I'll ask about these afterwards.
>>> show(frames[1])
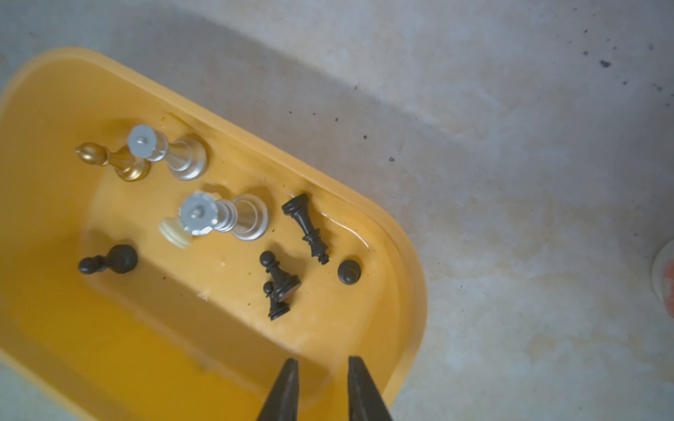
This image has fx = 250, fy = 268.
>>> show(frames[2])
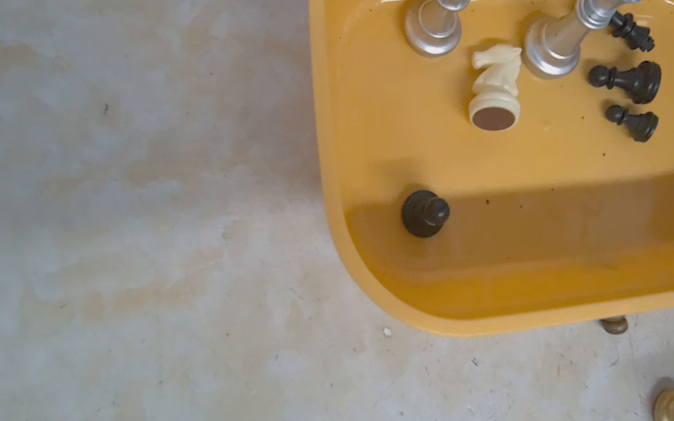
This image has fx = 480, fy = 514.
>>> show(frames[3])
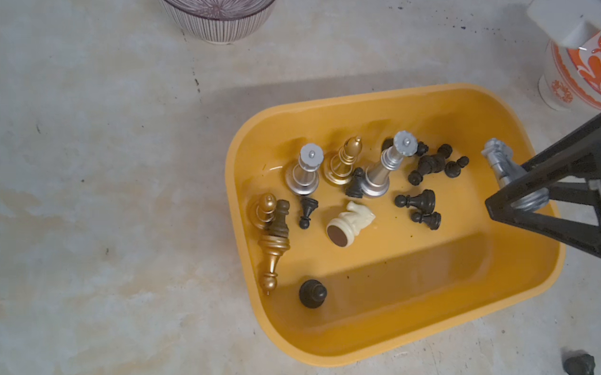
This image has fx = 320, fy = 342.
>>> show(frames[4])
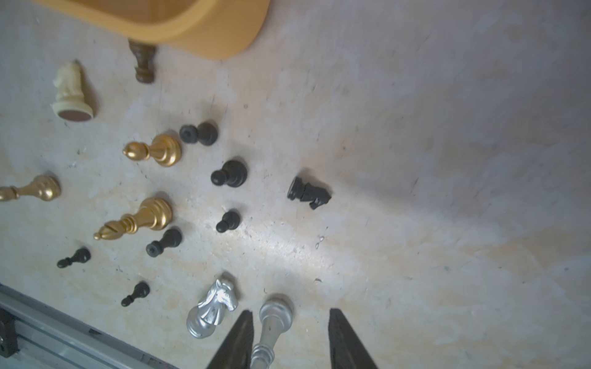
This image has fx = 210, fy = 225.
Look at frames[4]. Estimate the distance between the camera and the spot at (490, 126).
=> 13.1 cm
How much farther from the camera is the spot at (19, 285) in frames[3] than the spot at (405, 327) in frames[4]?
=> 3.5 cm
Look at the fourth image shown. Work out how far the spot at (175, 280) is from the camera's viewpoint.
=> 21.2 cm
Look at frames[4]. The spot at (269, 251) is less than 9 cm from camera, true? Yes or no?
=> no
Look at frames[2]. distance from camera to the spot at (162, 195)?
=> 21.9 cm
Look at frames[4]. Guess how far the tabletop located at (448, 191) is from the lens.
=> 14.4 cm
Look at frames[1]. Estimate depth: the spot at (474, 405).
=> 17.2 cm
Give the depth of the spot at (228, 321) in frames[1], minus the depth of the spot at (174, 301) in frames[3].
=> -4.3 cm
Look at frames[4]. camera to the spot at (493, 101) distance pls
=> 12.8 cm
